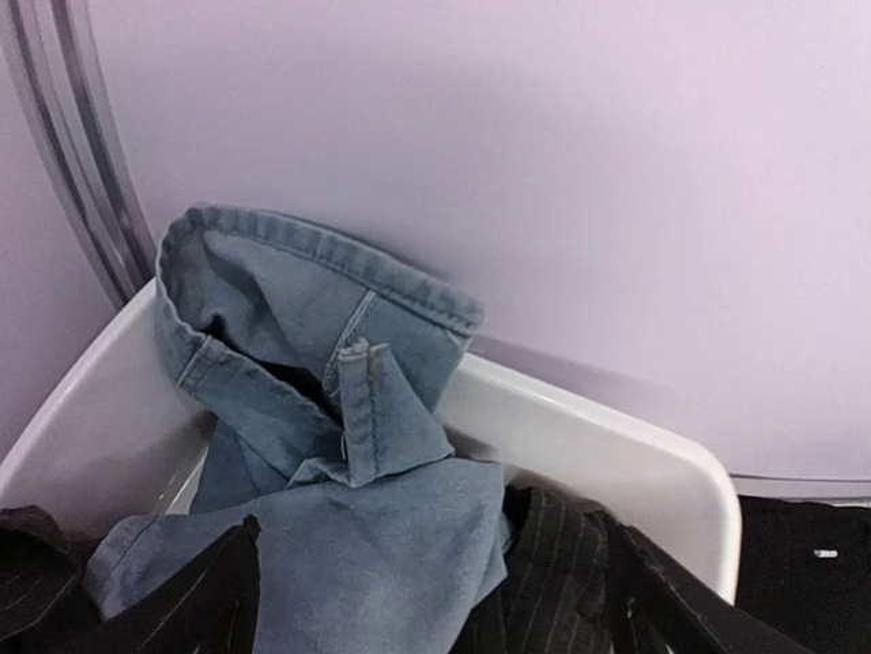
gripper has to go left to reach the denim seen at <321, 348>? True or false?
true

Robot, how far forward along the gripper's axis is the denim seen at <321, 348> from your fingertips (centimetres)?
11.6

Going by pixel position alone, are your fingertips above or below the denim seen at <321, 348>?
below

